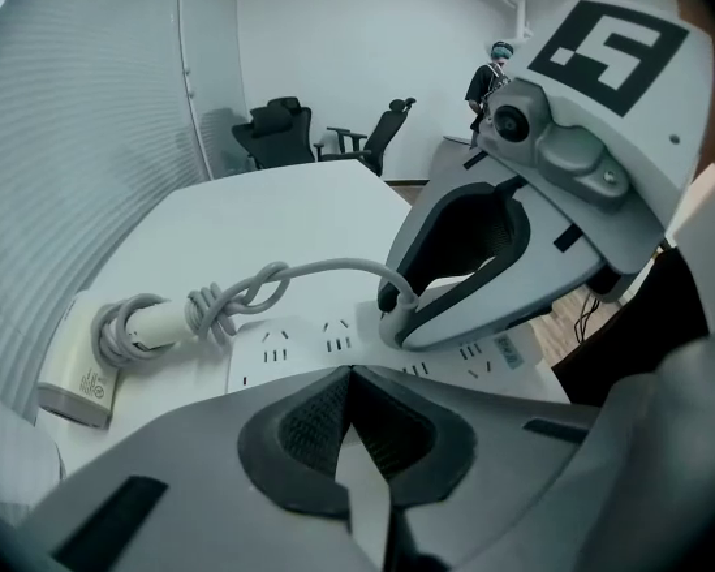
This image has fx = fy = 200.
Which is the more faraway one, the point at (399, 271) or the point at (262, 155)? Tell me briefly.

I think the point at (262, 155).

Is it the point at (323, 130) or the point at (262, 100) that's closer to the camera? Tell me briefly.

The point at (262, 100), it seems.

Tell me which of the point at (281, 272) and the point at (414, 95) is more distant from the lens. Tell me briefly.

It's the point at (414, 95).

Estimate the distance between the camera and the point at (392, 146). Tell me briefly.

The point at (392, 146) sits about 1.97 metres away.

